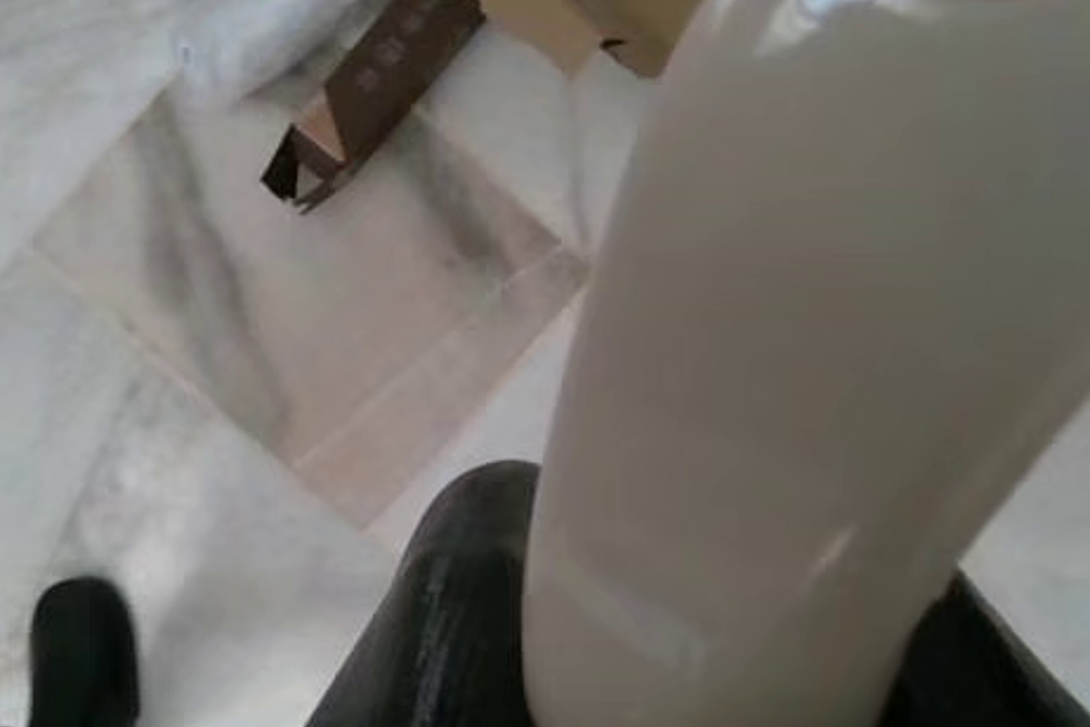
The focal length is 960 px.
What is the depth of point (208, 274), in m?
0.69
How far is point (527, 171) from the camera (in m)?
0.68
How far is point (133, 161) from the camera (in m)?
0.70
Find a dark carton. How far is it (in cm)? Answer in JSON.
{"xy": [366, 88], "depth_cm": 65.6}
